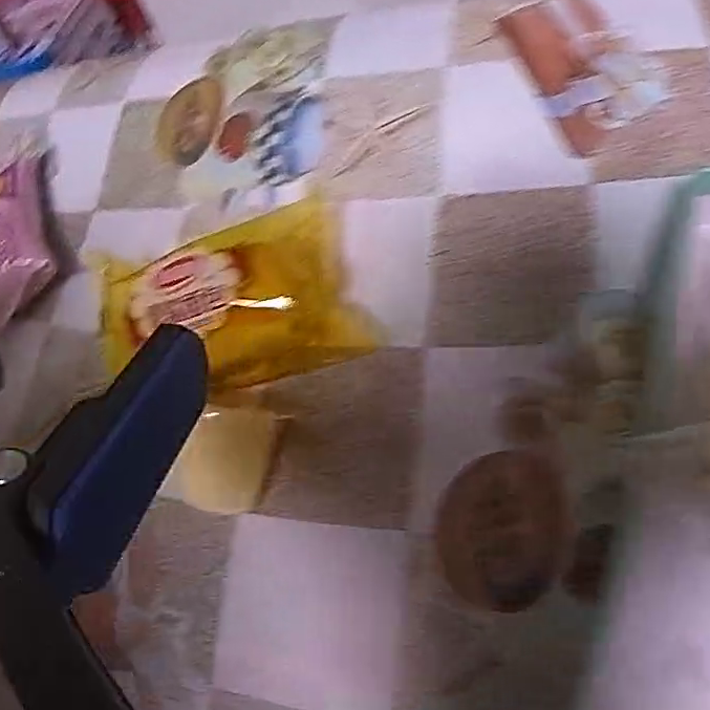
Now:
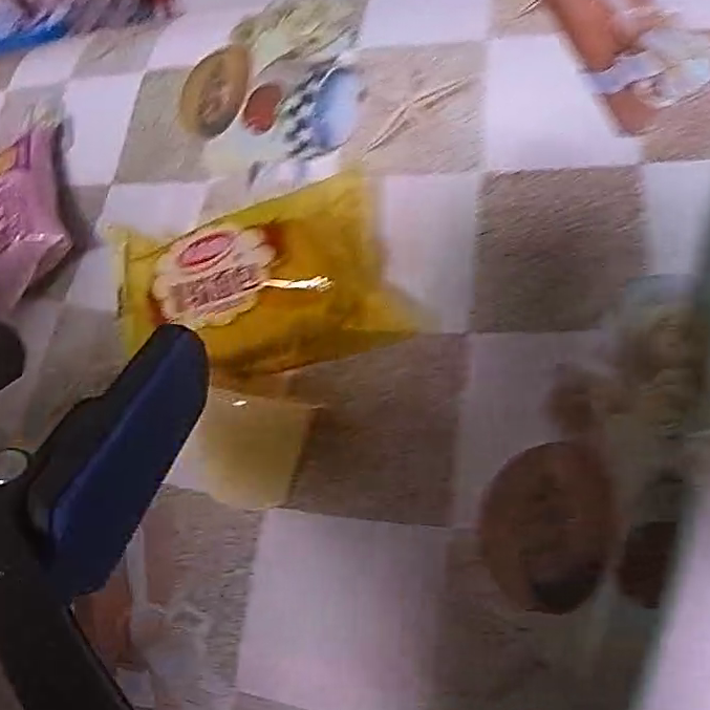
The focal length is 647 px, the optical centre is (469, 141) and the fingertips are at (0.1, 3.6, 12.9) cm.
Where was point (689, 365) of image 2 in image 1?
[634, 377]
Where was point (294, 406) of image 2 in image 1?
[264, 417]
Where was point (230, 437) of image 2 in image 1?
[204, 447]
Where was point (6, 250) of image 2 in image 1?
out of view
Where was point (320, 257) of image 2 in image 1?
[284, 278]
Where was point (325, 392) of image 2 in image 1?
[293, 404]
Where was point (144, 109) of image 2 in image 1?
[123, 139]
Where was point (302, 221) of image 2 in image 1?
[269, 245]
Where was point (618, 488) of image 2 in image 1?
[568, 493]
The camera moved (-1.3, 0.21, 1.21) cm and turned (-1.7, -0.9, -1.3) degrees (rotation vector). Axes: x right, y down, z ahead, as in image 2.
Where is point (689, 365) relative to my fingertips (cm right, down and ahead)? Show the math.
In image 1: (634, 377)
Lens distortion: too large to triangulate
Estimated depth ≈ 18.6 cm
Right of the camera ≈ 6.9 cm
Down from the camera ≈ 7.0 cm
From the fingertips = (right, down, depth) − fingertips = (6.9, 7.0, 18.6) − (0.1, 3.6, 12.9) = (6.8, 3.4, 5.7) cm
If I closed now, would that point be between the fingertips? no
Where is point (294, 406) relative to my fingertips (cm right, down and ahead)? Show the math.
In image 1: (264, 417)
Lens distortion: too large to triangulate
Estimated depth ≈ 18.1 cm
Right of the camera ≈ -5.3 cm
Down from the camera ≈ 8.1 cm
From the fingertips = (right, down, depth) − fingertips = (-5.3, 8.1, 18.1) − (0.1, 3.6, 12.9) = (-5.4, 4.5, 5.2) cm
If I closed now, would that point be between the fingertips? no
